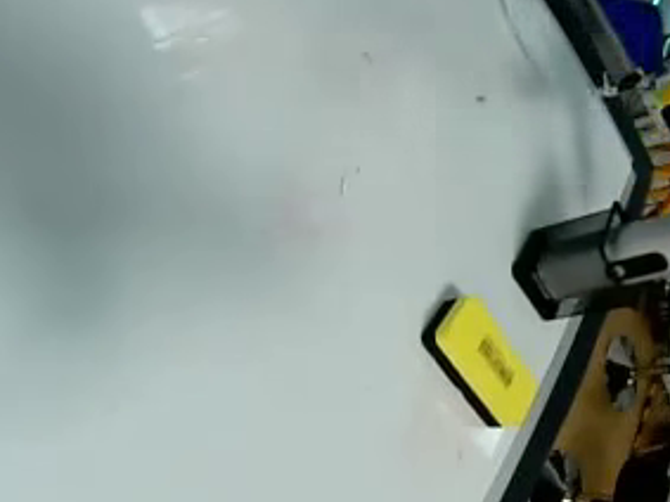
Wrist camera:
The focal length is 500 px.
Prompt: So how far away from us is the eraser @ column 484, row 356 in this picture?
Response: Somewhere near 35.5 cm.

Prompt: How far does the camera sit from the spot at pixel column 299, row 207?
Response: About 33.0 cm from the camera.

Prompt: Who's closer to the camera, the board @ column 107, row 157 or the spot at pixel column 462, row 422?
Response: The board @ column 107, row 157 is nearer the lens.

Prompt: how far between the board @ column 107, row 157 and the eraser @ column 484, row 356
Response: 29.2 cm or so.

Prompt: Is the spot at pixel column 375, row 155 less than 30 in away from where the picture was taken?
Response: Yes.

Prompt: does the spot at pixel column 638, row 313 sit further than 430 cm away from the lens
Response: No.

